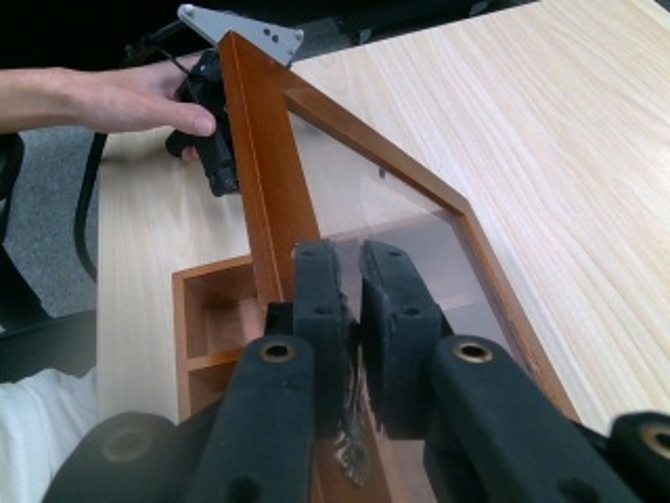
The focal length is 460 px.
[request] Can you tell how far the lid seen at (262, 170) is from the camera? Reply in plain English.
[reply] Around 16.2 cm.
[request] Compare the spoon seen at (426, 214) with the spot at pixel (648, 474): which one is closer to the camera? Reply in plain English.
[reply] I can't find the spoon in this picture.
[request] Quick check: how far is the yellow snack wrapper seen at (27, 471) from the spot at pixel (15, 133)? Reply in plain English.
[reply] This image doesn't seem to have a yellow snack wrapper in it.
